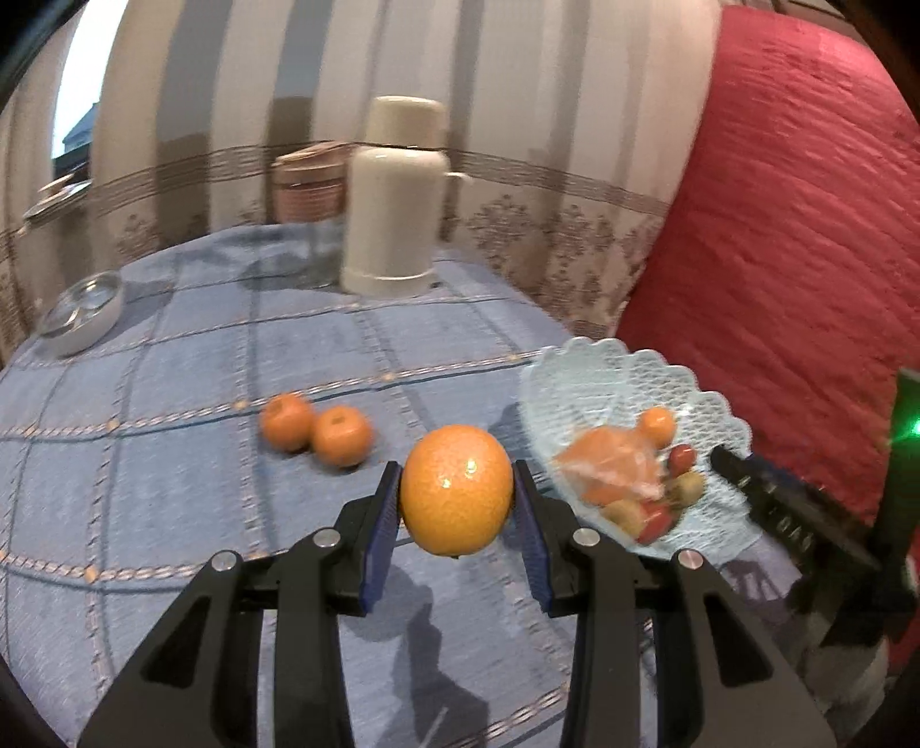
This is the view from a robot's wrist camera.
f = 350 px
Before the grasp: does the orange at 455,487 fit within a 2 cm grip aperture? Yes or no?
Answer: No.
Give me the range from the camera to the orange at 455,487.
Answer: 9.8 cm.
